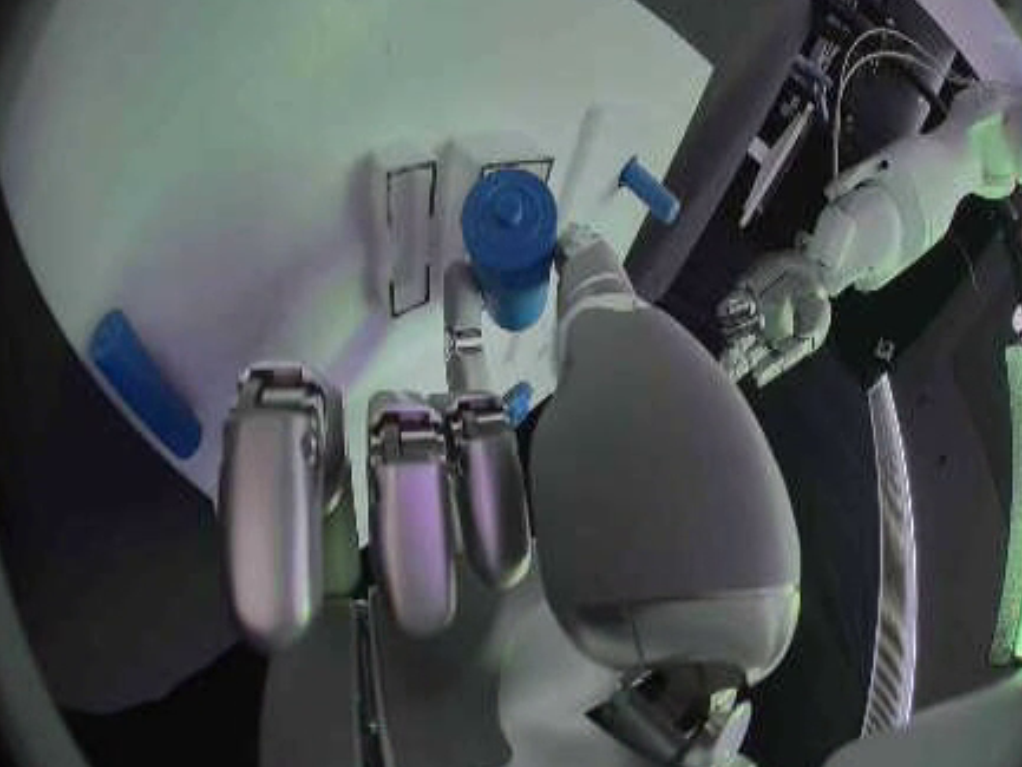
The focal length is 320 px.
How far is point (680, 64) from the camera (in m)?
0.18
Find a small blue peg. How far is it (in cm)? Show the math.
Location: (650, 185)
Opposite edges: (623, 167), (676, 220)
Size in the image = √((676 − 623)² + (220 − 167)²) = 75 px
True size ≈ 4.6 cm
Depth = focal length × true size ÷ size in the image = 320 × 4.6 ÷ 75 = 19.6 cm
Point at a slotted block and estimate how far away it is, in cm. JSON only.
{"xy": [411, 227], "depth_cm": 11.1}
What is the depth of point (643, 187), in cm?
19.2
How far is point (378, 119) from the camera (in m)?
0.09
